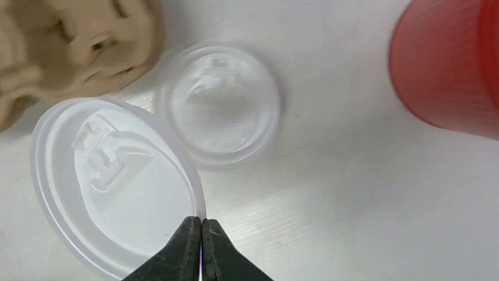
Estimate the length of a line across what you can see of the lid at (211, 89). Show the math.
Real span ≈ 9.1 cm
Edge pixels: (182, 52), (258, 150)
Span in pixels = √((258 − 182)² + (150 − 52)²) = 124 px
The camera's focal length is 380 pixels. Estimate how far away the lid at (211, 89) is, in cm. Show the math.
Distance = focal length × real span ÷ span in pixels = 380 × 9.1 ÷ 124 = 27.9 cm
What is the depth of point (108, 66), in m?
0.24
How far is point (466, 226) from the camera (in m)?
0.28
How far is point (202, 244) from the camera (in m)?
0.13
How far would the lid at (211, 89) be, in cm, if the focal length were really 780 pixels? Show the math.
Distance = focal length × real span ÷ span in pixels = 780 × 9.1 ÷ 124 = 57.2 cm
